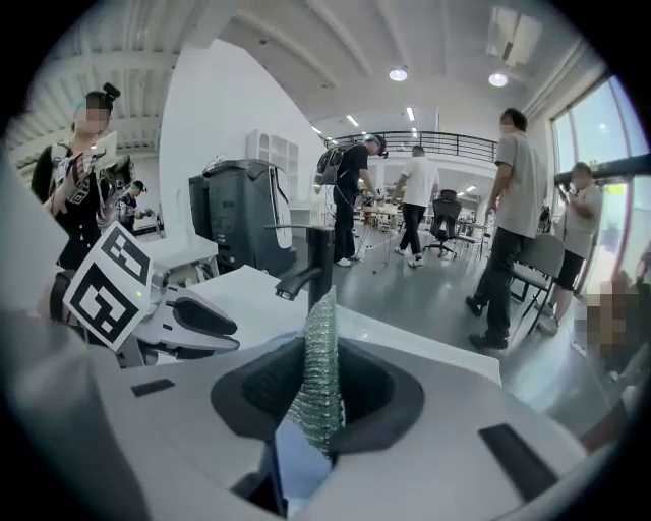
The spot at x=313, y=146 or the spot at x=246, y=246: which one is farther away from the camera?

The spot at x=313, y=146.

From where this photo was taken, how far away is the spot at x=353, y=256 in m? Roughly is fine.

Roughly 1.9 meters.

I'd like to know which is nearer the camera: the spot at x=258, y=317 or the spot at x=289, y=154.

The spot at x=258, y=317.

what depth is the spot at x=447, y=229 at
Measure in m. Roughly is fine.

Roughly 2.1 meters.

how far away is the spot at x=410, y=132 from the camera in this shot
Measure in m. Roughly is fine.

Roughly 3.7 meters.

